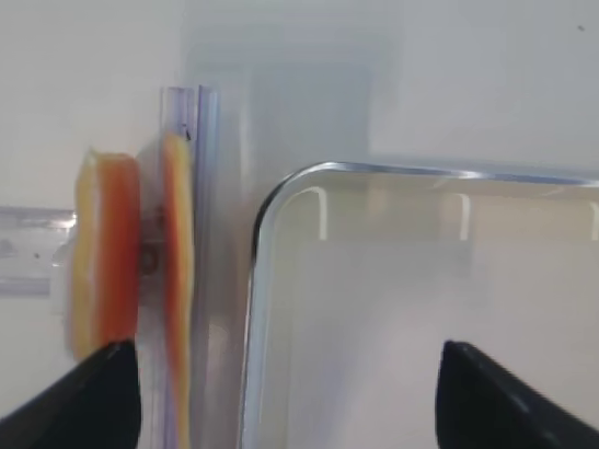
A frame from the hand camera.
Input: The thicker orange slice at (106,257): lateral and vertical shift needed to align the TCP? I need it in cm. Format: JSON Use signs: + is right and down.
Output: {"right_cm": -4.5, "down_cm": -1.7}
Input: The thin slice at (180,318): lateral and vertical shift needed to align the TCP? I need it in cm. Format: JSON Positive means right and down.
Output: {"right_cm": -2.8, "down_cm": 0.0}
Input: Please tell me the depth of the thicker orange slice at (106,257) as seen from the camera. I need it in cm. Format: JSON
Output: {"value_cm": 13.4}
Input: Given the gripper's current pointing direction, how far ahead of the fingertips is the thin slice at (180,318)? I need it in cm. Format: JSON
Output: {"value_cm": 2.0}
